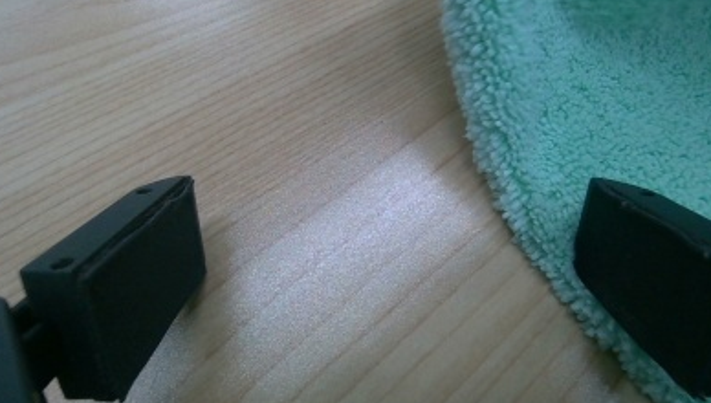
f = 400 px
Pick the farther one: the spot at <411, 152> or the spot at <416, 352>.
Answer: the spot at <411, 152>
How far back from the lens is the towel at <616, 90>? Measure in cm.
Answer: about 10.5 cm
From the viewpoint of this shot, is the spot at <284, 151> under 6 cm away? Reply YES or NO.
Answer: NO
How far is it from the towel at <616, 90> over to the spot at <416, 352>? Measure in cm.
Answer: about 8.7 cm
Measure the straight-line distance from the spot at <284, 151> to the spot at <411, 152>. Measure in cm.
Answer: about 3.5 cm
